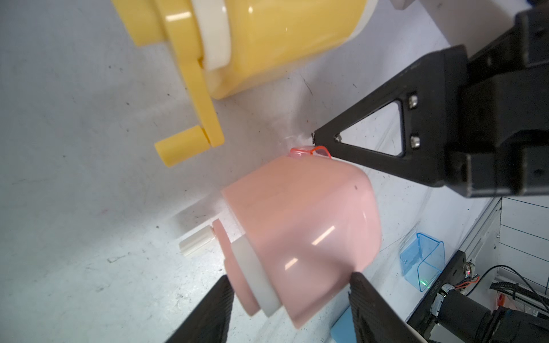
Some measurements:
- In this picture, how far from the camera is the surface at (282, 279)? In m, please.
- ~0.071 metres.
- How much farther from the viewer is the surface at (260, 328) than the yellow sharpener seen at (252, 38)? In m, please.
- ~0.115 metres.
- Say the depth of the surface at (75, 55). In m, please.
- ~0.087 metres.
- What distance is the surface at (396, 227) from the camera at? In m, please.
- ~0.258 metres.
- Is the gap between the camera and the surface at (426, 291) smaller than 0.8 metres? Return a boolean.
- True
- At what distance from the camera does the surface at (352, 34) appear? In m, please.
- ~0.082 metres.
- i need the depth for the surface at (187, 47)
In m, please.
- ~0.055 metres.
